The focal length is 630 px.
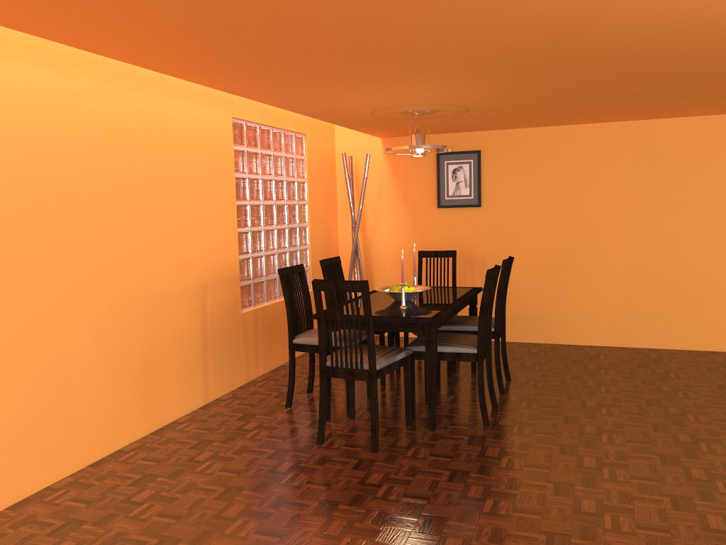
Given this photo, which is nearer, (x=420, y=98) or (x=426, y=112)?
(x=420, y=98)

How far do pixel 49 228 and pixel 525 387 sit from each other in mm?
2763

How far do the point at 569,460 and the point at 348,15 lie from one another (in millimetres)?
2047

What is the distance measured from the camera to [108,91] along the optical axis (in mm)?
2950

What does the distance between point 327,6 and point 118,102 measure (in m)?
1.58

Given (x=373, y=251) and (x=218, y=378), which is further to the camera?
(x=373, y=251)

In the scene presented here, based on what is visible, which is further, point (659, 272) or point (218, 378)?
point (659, 272)

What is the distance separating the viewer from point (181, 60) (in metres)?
2.45

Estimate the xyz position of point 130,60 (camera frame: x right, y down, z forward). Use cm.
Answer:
(-90, -82, 242)

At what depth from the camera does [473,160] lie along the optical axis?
5092mm

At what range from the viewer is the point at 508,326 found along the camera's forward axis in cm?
515

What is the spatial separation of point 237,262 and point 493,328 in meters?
1.65

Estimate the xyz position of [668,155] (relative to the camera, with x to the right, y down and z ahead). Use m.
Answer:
(2.24, -0.86, 4.62)

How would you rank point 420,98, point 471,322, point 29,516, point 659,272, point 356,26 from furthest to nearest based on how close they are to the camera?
point 659,272
point 471,322
point 420,98
point 29,516
point 356,26

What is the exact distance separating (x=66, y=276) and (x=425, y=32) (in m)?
1.81

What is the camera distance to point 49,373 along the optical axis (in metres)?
2.65

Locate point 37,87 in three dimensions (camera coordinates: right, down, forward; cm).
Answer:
(-133, -76, 257)

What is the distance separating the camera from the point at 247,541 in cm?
216

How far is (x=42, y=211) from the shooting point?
2605mm

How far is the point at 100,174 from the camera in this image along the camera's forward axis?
290cm

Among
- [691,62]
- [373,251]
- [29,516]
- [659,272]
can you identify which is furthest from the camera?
[373,251]

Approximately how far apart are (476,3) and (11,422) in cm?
229

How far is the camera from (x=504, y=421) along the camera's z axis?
3277 millimetres
